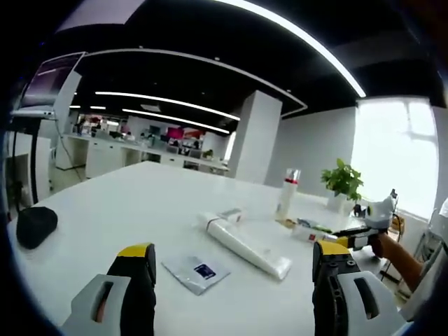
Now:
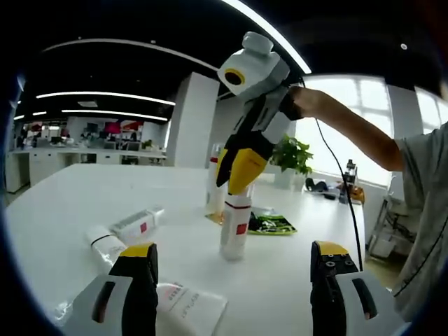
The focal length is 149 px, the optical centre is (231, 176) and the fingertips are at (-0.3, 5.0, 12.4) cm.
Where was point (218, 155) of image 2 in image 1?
[292, 177]
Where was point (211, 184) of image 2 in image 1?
[284, 198]
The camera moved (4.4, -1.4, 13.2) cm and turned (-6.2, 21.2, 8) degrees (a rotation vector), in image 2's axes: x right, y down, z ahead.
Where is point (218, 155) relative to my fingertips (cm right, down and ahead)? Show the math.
Match in image 1: (292, 177)
Lens distortion: too large to triangulate
Depth by eye ≈ 36.0 cm
Right of the camera = (x - centre x) · depth / focal length = (218 - 231) · 36.0 / 149 = -3.1 cm
Down from the camera = (y - centre y) · depth / focal length = (155 - 176) · 36.0 / 149 = -5.1 cm
From the fingertips = (right, down, depth) - fingertips = (-3.1, -5.1, 36.0) - (-0.3, 5.0, 12.4) = (-2.8, -10.1, 23.6) cm
Between the fingers? no
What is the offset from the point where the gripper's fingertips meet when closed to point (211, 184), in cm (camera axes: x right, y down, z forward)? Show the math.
Match in image 1: (284, 198)
Lens distortion: too large to triangulate
Depth by eye ≈ 35.7 cm
Right of the camera = (x - centre x) · depth / focal length = (211 - 231) · 35.7 / 149 = -4.8 cm
Down from the camera = (y - centre y) · depth / focal length = (184 - 176) · 35.7 / 149 = 1.9 cm
From the fingertips = (right, down, depth) - fingertips = (-4.8, 1.9, 35.7) - (-0.3, 5.0, 12.4) = (-4.5, -3.1, 23.3) cm
Between the fingers? no
